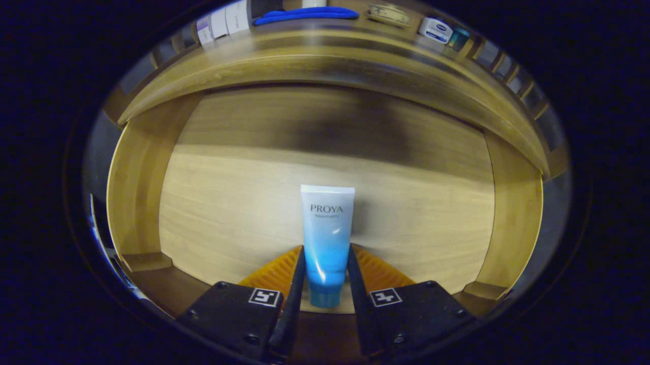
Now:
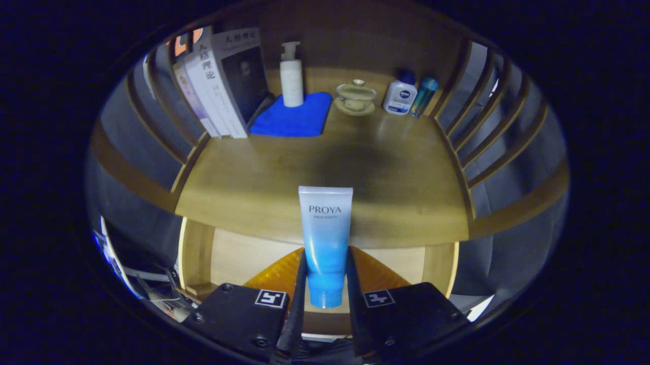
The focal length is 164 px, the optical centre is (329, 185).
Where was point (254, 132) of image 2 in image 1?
[260, 22]
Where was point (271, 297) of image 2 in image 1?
on the gripper
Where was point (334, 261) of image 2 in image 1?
moved
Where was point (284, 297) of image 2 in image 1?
on the gripper
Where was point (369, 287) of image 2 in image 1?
on the gripper
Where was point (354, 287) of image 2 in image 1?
on the gripper
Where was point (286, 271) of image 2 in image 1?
on the gripper
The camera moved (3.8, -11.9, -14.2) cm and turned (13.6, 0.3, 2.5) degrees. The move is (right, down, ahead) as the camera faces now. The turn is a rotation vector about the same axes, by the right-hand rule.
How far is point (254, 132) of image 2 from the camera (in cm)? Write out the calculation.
Match in image 1: (260, 22)
Lens distortion: too large to triangulate
Estimated depth ≈ 28.0 cm
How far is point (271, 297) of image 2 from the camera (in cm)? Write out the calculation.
Match in image 1: it moves with the camera, so can't triangulate
Estimated depth ≈ 5.8 cm
